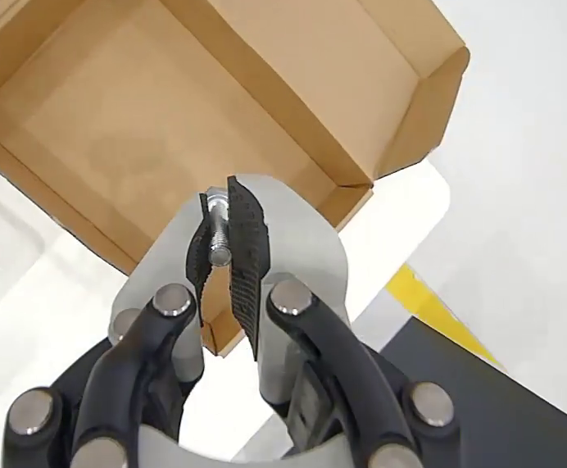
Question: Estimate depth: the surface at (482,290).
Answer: 1.40 metres

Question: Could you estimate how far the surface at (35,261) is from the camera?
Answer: 0.36 metres

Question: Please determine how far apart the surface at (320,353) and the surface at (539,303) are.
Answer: 1.68 metres

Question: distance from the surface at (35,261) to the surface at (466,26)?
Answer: 1.36 metres

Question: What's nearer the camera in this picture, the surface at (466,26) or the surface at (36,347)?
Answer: the surface at (36,347)

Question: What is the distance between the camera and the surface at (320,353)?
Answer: 0.08 metres

